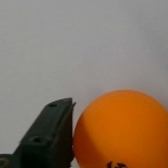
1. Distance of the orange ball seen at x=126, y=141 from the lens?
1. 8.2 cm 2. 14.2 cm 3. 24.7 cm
1
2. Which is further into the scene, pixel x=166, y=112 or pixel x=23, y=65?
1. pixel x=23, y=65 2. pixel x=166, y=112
1
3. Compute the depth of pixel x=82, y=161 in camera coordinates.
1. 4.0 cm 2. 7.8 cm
2
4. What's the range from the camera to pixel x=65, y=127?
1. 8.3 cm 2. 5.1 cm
1
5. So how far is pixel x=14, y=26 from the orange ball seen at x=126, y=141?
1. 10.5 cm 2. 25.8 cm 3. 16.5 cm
1
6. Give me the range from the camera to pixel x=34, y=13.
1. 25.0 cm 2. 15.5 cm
2
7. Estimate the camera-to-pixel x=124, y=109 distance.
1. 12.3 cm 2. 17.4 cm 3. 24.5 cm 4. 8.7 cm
4
